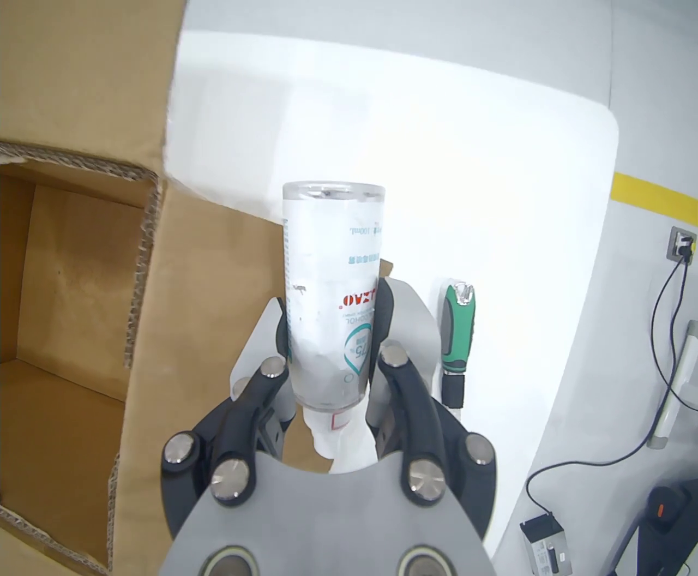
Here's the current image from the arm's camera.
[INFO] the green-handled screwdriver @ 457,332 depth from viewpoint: 0.240 metres
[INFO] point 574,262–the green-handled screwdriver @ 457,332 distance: 0.145 metres
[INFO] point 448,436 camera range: 0.075 metres
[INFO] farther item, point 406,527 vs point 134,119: point 134,119
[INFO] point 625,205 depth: 0.786 metres
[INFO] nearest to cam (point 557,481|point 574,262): point 574,262
